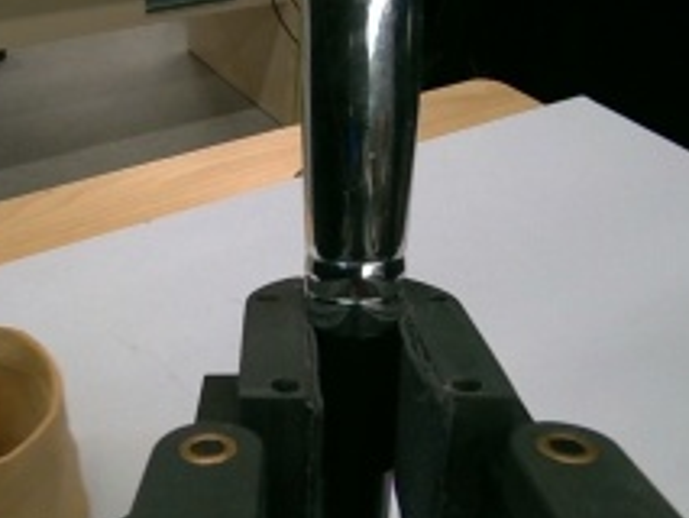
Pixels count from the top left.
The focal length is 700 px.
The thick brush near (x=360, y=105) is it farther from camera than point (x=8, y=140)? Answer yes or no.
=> no
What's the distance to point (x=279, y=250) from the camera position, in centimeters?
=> 41.4 centimeters
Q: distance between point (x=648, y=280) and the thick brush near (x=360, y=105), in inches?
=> 15.1 inches
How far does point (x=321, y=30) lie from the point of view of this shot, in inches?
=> 3.3 inches
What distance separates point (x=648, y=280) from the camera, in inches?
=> 16.8 inches
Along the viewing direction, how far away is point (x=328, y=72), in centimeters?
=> 8.5 centimeters
